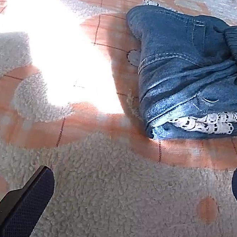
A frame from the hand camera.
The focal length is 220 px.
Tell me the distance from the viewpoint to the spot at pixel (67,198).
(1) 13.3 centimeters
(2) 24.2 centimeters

(1) 13.3 centimeters

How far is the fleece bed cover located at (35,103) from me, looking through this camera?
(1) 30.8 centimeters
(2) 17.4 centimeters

(2) 17.4 centimeters

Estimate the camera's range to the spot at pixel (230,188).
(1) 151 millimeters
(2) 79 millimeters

(1) 151 millimeters

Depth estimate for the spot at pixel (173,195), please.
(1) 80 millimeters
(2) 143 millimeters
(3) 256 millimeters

(2) 143 millimeters

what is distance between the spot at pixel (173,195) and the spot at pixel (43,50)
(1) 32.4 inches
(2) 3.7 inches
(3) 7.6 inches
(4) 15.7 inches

(3) 7.6 inches

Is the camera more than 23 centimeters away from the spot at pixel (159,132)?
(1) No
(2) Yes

(1) No

